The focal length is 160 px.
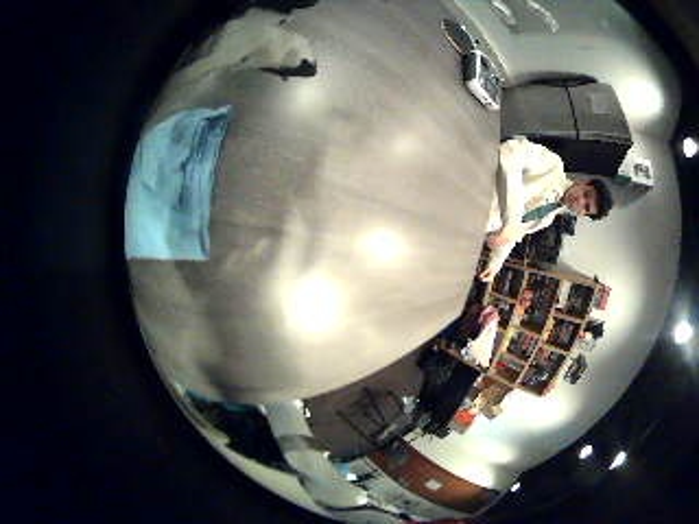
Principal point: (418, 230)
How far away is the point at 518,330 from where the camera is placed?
1.516 m

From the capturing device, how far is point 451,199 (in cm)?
36.1

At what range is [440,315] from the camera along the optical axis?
413 mm

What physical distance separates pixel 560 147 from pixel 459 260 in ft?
5.400

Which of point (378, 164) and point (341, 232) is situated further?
point (378, 164)

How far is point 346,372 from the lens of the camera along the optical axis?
0.229m

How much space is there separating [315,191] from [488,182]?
48.1 centimetres

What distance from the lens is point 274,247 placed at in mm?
147

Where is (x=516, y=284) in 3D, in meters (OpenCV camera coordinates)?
(1.196, 0.665, 1.773)

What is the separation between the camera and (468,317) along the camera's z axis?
132.7 centimetres

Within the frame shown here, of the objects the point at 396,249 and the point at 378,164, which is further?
the point at 396,249

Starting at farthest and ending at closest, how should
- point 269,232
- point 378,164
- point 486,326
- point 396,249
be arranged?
1. point 486,326
2. point 396,249
3. point 378,164
4. point 269,232

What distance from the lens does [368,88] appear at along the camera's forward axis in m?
0.186

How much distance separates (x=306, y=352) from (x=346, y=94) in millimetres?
374

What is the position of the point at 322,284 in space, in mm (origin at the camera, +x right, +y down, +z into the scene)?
(-129, 72, 193)

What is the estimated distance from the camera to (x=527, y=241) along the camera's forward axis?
63.20 inches

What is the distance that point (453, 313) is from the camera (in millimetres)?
464

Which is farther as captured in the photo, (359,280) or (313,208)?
(359,280)

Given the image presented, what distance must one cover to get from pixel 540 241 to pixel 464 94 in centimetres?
186.6

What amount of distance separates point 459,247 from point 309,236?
345 millimetres

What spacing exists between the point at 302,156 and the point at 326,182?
1.70 inches

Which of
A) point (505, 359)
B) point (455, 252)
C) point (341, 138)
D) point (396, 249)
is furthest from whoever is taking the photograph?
point (505, 359)

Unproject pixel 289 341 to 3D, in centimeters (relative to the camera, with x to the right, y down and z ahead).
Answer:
(-18.2, 15.5, 16.1)
